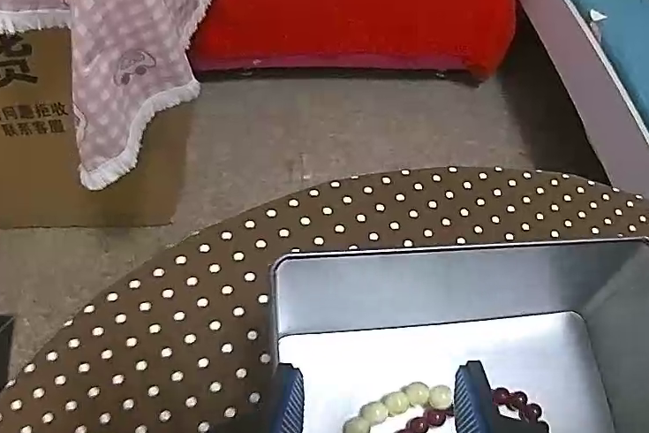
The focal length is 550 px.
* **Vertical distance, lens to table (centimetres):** 21.6
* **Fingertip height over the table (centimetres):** 8.9
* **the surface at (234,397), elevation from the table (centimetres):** 0.0
